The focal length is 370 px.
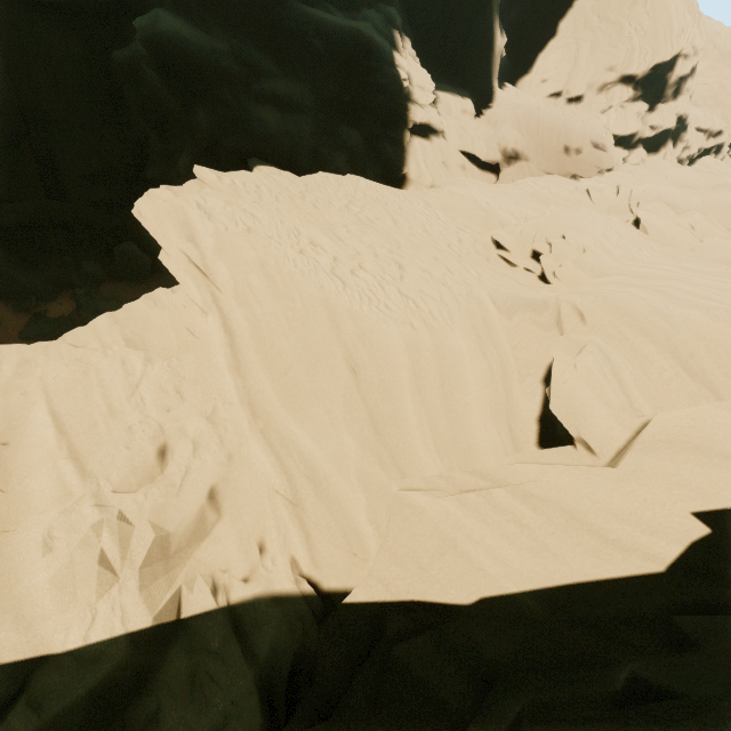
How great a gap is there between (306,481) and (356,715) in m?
3.26

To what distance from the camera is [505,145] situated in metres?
26.3

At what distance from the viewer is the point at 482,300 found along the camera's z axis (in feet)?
30.5

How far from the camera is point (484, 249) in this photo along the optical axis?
13.6m

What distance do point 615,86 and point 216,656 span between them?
1929 inches

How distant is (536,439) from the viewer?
329 inches

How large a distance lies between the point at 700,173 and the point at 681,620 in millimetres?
21981

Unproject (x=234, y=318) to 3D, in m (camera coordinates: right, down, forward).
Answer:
(-2.49, -0.90, 6.95)

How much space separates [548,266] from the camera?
36.8 feet

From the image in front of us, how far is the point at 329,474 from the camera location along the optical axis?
6605mm

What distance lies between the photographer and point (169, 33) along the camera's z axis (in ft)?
42.8

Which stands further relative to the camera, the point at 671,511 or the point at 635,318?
the point at 635,318

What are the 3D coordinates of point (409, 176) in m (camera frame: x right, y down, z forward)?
(2.61, -11.21, 21.67)

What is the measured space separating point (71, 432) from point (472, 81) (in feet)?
121

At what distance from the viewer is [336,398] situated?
23.4ft

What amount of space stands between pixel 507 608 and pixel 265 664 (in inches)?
138

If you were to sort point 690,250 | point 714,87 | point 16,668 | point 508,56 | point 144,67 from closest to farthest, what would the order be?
point 16,668 < point 690,250 < point 144,67 < point 508,56 < point 714,87

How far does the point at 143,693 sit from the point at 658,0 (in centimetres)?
5532

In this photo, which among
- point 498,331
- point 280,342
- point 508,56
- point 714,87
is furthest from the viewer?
point 714,87

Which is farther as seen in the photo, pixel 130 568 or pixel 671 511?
pixel 130 568

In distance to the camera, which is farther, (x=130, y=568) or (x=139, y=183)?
(x=139, y=183)

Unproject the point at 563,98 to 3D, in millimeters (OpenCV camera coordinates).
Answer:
(18841, -25357, 34750)

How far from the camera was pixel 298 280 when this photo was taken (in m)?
7.48
